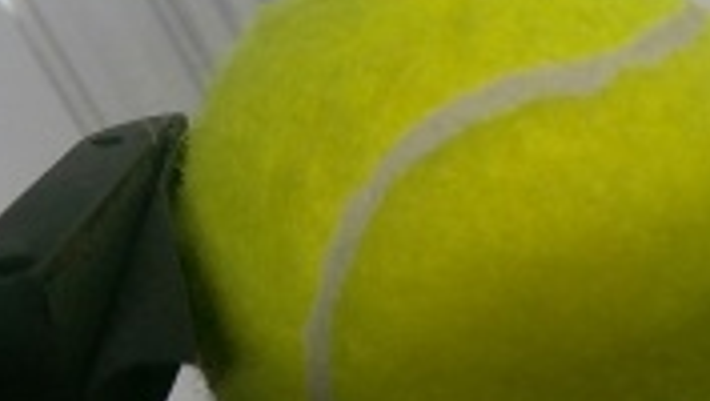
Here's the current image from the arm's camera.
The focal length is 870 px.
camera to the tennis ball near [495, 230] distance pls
Maybe 7 cm.
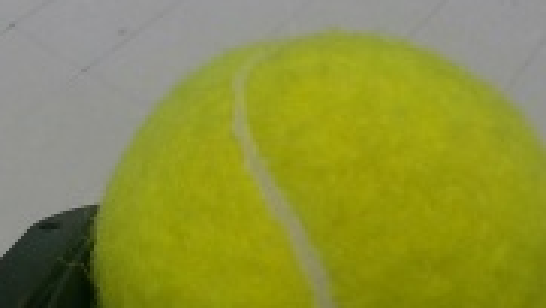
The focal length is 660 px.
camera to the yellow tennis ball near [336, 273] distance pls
Maybe 6 cm.
